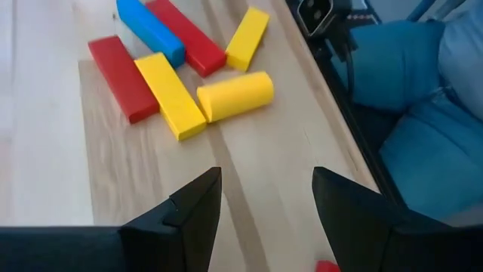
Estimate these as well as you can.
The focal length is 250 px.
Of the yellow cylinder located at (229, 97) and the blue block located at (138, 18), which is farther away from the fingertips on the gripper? blue block
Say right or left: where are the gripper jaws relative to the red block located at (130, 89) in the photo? right
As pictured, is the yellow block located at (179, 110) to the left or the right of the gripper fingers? left
